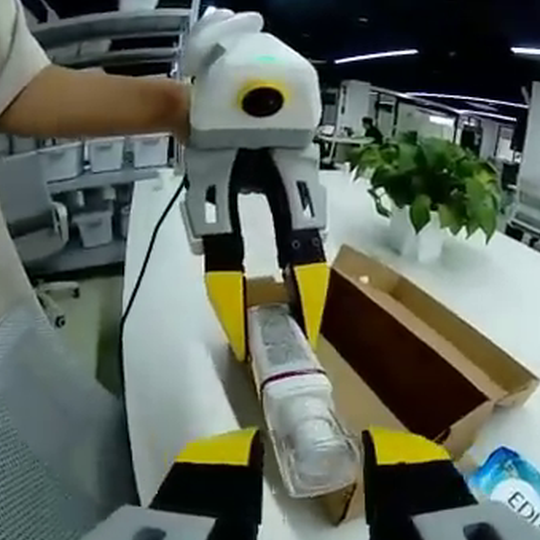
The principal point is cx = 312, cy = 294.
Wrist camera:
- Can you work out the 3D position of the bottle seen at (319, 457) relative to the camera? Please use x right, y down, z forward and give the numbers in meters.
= (0.002, 0.055, 0.096)
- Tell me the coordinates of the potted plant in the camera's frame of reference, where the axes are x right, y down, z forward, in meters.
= (0.253, -0.203, 0.652)
